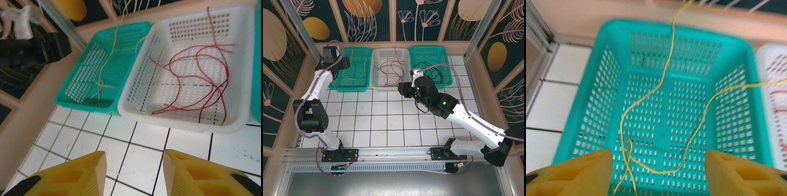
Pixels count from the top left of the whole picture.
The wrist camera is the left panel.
How far left or right should I steer the arm to line up with the white basket at pixel 183,122?
96 millimeters right
How much more must the gripper move forward for its fingers to be level with the white basket at pixel 183,122?
180 millimeters
